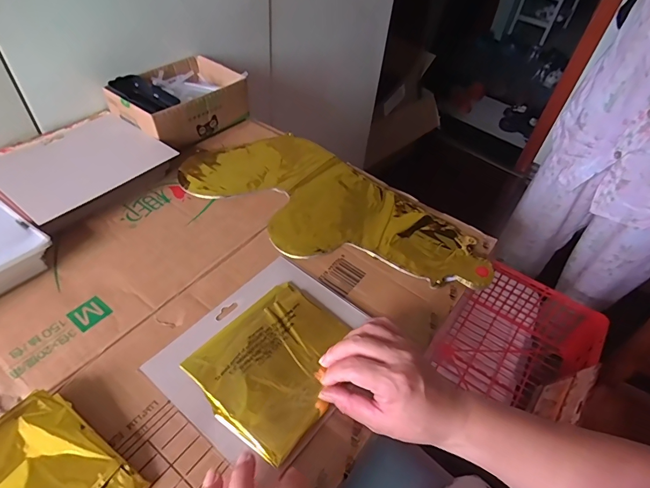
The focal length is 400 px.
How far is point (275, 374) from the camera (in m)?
0.388
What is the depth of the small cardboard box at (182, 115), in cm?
64.2
